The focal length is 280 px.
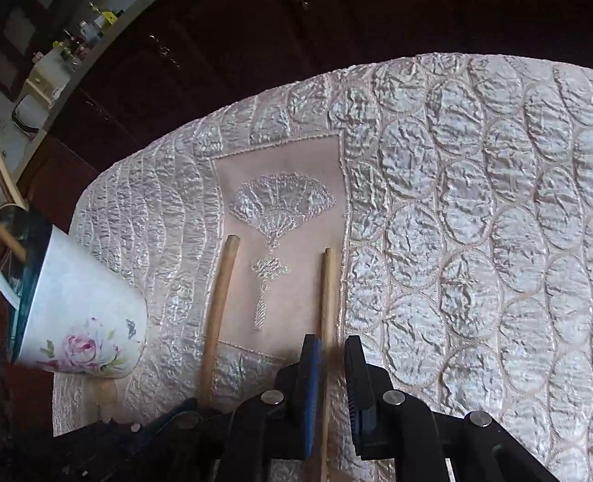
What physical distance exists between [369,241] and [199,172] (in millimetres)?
144

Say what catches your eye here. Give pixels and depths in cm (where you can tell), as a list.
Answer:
- pale pink quilted cloth (507,243): 11.1 cm
- white floral cup (80,316)

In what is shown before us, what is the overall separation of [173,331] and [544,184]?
257 millimetres

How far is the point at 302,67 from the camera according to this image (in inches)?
26.12

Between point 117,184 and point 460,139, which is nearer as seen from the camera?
point 460,139

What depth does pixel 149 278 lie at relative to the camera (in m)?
0.234

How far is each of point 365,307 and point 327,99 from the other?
0.121 meters

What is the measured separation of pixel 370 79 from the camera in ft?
0.466

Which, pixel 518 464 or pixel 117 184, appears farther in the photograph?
pixel 117 184

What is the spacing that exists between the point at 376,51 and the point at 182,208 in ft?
2.103

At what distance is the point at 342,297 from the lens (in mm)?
142

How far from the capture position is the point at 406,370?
0.112 metres

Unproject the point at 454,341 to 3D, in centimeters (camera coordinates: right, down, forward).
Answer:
(7.2, 4.5, 10.8)

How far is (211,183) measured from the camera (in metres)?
0.209

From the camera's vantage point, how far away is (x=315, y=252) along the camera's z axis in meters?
0.160

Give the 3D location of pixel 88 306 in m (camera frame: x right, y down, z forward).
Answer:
(-0.155, 0.043, 0.163)

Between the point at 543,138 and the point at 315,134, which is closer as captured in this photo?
the point at 543,138

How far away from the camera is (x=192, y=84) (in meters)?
0.732
